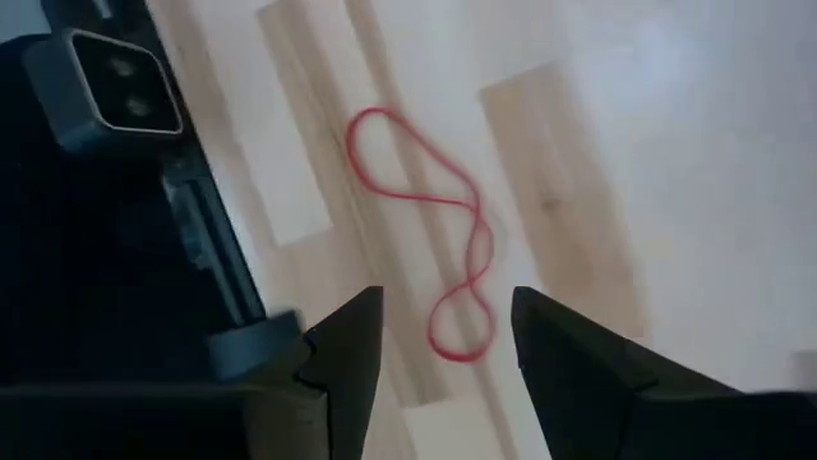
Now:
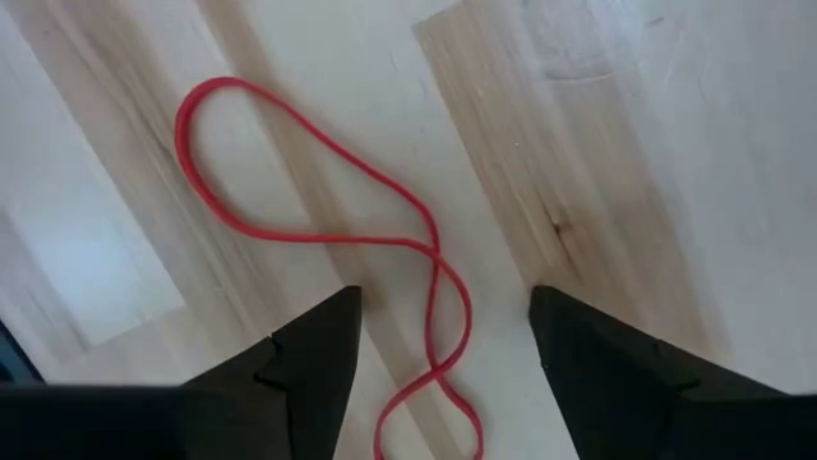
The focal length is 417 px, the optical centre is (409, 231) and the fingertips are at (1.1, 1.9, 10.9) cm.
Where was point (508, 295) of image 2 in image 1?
[517, 241]
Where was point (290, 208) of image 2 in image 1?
[400, 180]
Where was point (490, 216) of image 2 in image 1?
[509, 194]
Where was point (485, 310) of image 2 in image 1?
[502, 249]
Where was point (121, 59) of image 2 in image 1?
[325, 94]
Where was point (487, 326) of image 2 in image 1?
[501, 258]
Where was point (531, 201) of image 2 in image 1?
[532, 189]
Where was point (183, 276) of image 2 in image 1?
[334, 212]
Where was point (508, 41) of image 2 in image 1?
[528, 103]
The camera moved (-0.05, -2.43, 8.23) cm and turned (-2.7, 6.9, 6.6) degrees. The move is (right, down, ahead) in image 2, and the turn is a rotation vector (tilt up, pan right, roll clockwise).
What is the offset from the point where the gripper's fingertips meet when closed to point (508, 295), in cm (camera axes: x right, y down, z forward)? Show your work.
In image 1: (517, 241)
Lens distortion: small
Corrected for the turn = (517, 241) rotated by (2.7, -6.9, -6.6) degrees = (464, 212)
Parallax in y = 212 - 295 = -83 px
Pixels from centre = 212 - 231 = -19 px
Depth = (focal length × move down - pixels from centre × move ahead) / parallax = (417 × (-2.43) - (-19) × 8.23) / (-83) = (-1013.31 - (-156.37)) / (-83) = -856.94 / (-83) = 10.3 cm
Right of the camera = (x - centre x) × depth / focal length = (508 - 409) × 10.3 / 417 = 2.4 cm
Down from the camera = (y - centre y) × depth / focal length = (295 - 231) × 10.3 / 417 = 1.6 cm
From the fingertips = (right, down, depth) - fingertips = (2.4, 1.6, 10.3) - (1.1, 1.9, 10.9) = (1.3, -0.3, -0.6) cm
Between the fingers? yes
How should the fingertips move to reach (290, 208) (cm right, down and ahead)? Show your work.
In image 1: (400, 180)
Lens distortion: small
Corrected for the turn = (400, 180) rotated by (2.7, -6.9, -6.6) degrees = (342, 164)
Parallax in x = 342 - 290 = 52 px
Pixels from centre = 342 - 409 = -67 px
Depth = (focal length × move right - pixels from centre × move ahead) / parallax = (417 × (-0.05) - (-67) × 8.23) / 52 = (-20.85 - (-551.41)) / 52 = 530.56 / 52 = 10.2 cm
Right of the camera = (x - centre x) × depth / focal length = (290 - 409) × 10.2 / 417 = -2.9 cm
Down from the camera = (y - centre y) × depth / focal length = (208 - 231) × 10.2 / 417 = -0.6 cm
From the fingertips = (right, down, depth) - fingertips = (-2.9, -0.6, 10.2) - (1.1, 1.9, 10.9) = (-4.0, -2.5, -0.7) cm
Between the fingers? no
